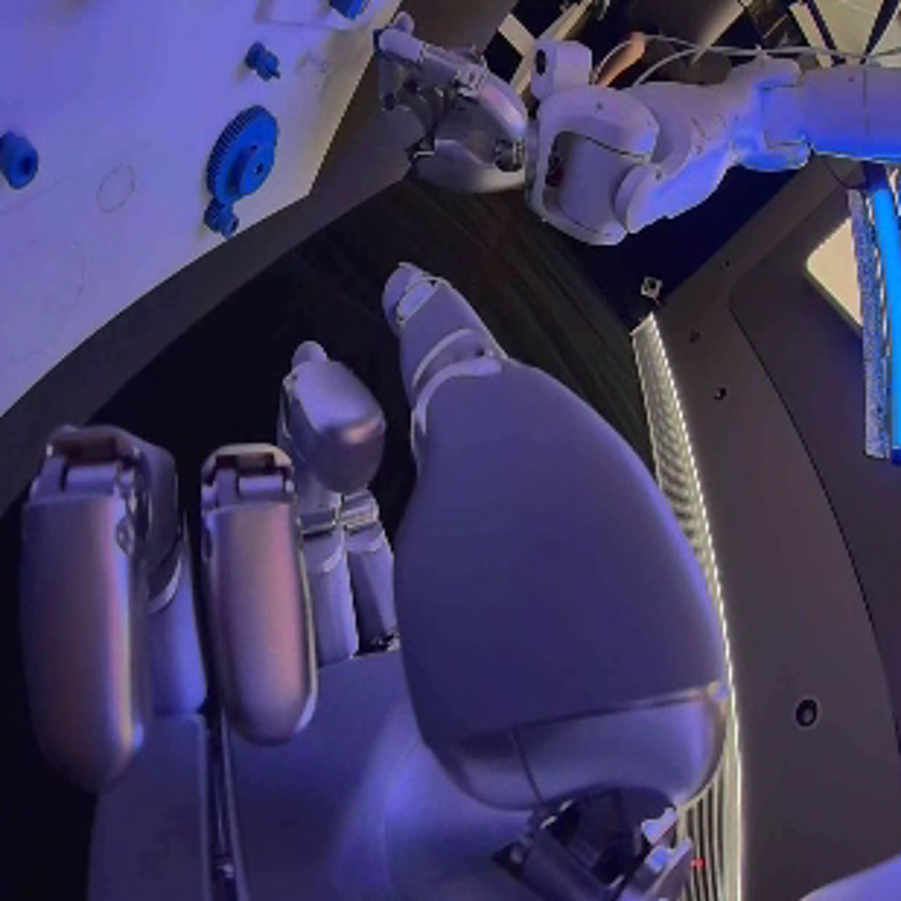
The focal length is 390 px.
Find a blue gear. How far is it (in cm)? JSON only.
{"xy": [243, 155], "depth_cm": 22.0}
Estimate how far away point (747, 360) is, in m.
1.658
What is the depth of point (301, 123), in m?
0.284
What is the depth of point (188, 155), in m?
0.189
